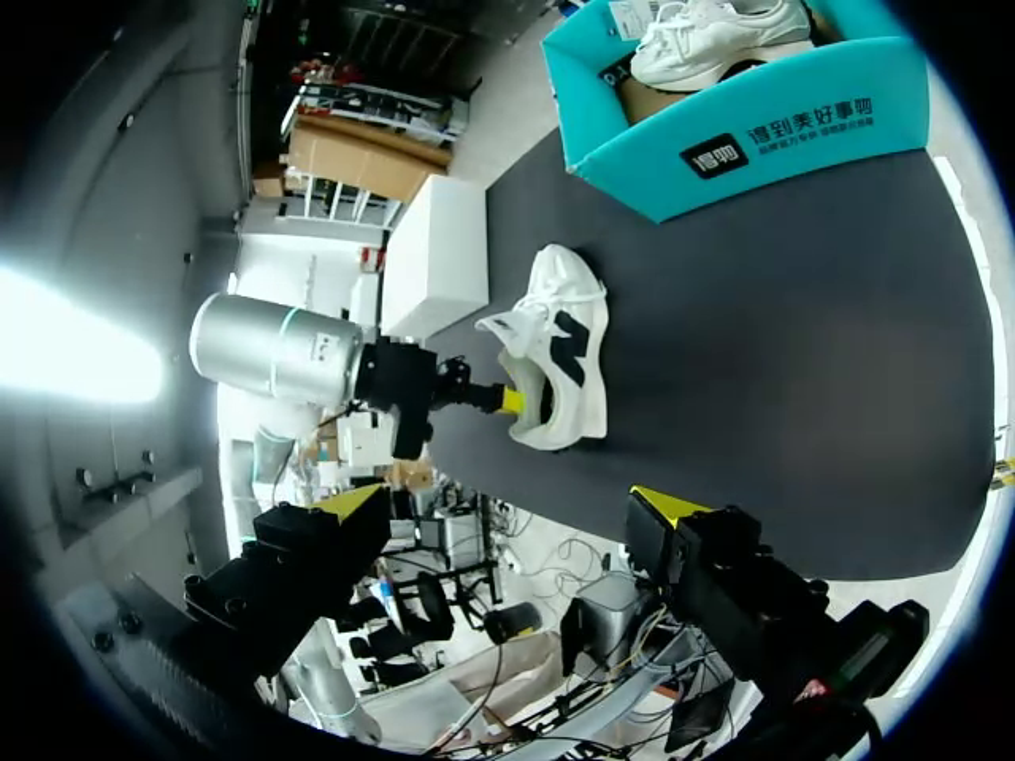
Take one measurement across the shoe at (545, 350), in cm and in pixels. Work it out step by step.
Real size ≈ 14.1 cm
Edges: (501, 364), (603, 332)
Size in the image = √((603 − 501)² + (364 − 332)²) = 107 px
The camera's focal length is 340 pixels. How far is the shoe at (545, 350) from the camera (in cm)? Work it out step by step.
Distance = focal length × real size ÷ size in the image = 340 × 14.1 ÷ 107 = 44.8 cm
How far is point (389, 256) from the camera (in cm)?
90.1
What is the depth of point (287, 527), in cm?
6.5
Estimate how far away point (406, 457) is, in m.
0.315
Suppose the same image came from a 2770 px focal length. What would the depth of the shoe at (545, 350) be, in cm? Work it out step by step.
Distance = focal length × real size ÷ size in the image = 2770 × 14.1 ÷ 107 = 365.0 cm
